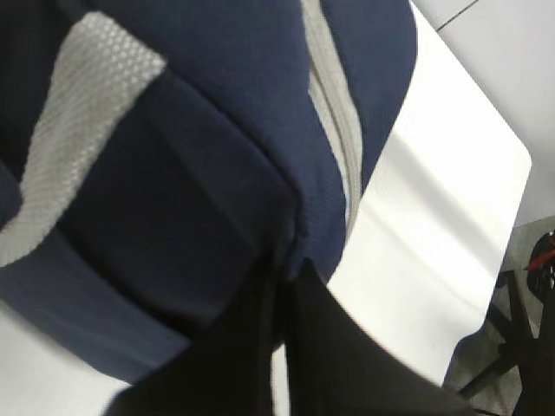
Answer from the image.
is the spot at pixel 436,207 nearer to camera compared to the spot at pixel 240,295
no
What depth would a depth sensor at the camera report for the spot at pixel 101,380?
0.251 metres
Work out how far the spot at pixel 495,13 is from the camera's viewpoint.
0.674 metres
what depth is the spot at pixel 33,348 at
0.240 metres
